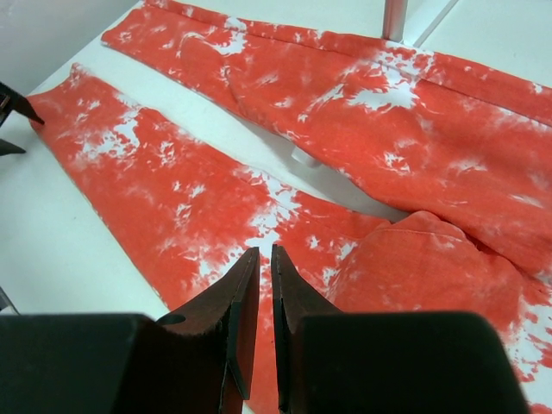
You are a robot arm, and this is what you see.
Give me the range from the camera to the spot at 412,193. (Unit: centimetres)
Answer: about 31.0 centimeters
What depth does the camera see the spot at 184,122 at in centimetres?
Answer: about 47.9 centimeters
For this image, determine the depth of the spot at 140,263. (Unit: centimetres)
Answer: about 38.1 centimeters
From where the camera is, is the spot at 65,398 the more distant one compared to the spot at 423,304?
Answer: no
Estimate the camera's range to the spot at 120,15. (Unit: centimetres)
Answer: about 71.5 centimeters
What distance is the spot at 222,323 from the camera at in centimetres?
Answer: about 6.9 centimeters
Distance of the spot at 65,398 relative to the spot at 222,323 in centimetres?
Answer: about 4.1 centimeters
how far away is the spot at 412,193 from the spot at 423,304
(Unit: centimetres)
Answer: about 10.8 centimeters
